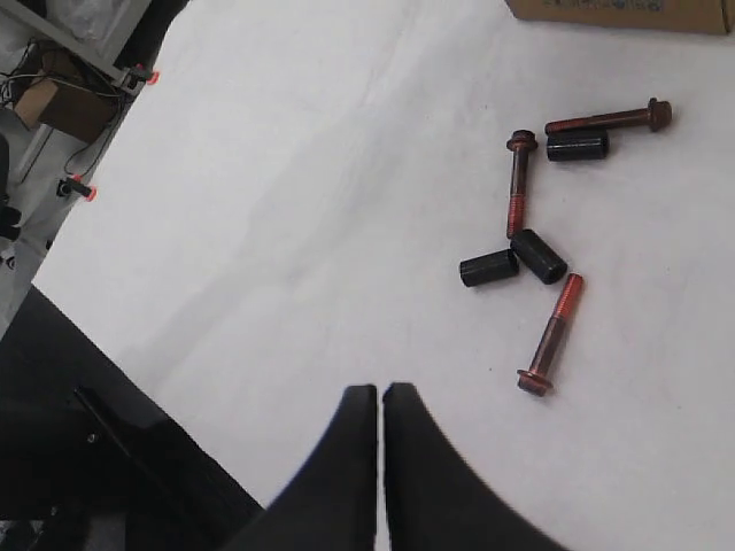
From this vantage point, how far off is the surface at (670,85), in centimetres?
Depth: 35.1 centimetres.
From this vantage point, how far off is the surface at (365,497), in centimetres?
Depth: 7.9 centimetres.
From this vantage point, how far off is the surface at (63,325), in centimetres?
Depth: 64.5 centimetres.
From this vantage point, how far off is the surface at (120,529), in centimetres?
Depth: 47.8 centimetres.
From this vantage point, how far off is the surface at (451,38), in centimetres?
Depth: 46.6 centimetres.
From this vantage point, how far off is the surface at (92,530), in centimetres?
Depth: 49.6 centimetres.
